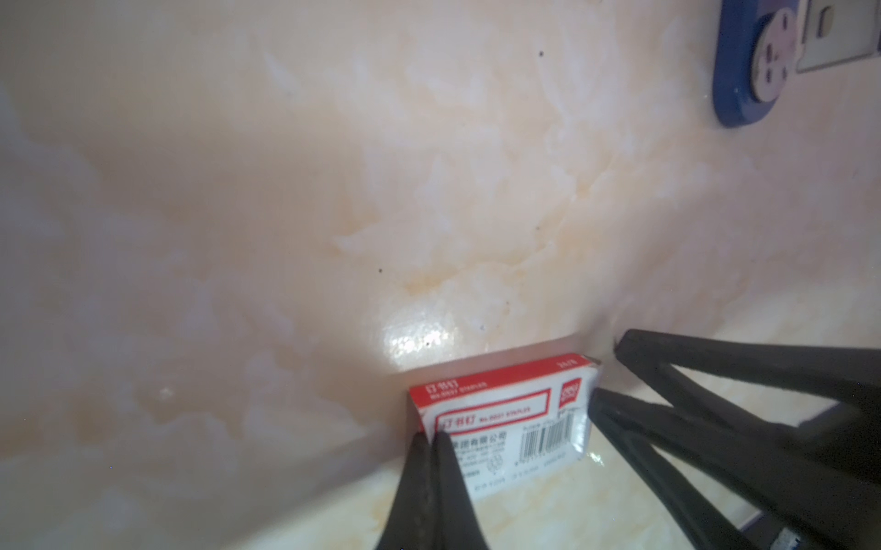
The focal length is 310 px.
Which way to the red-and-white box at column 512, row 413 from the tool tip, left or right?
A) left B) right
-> B) right
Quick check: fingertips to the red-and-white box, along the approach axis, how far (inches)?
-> 0.4in
